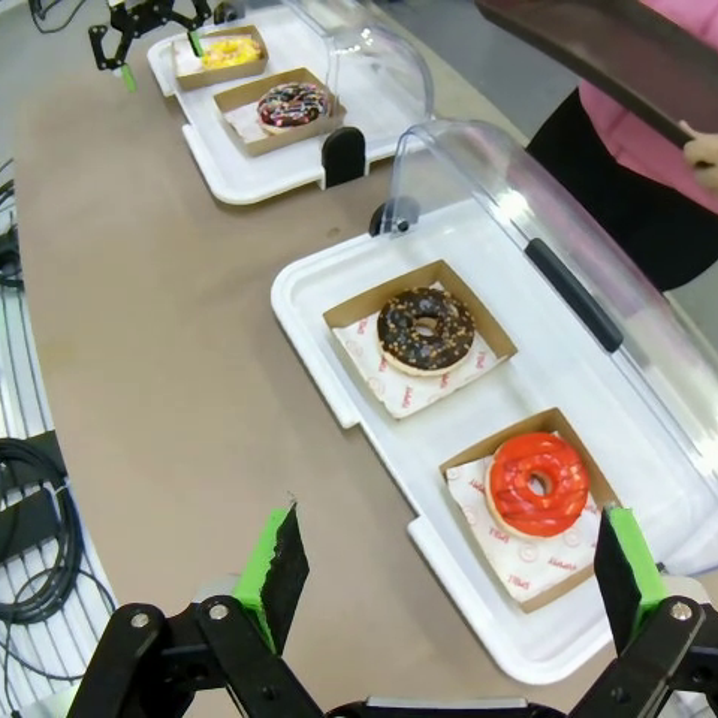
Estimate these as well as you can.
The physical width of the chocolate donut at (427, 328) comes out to 0.09 m.
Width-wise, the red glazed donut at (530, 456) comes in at 0.09 m.
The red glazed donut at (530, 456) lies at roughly 0.46 m from the camera.
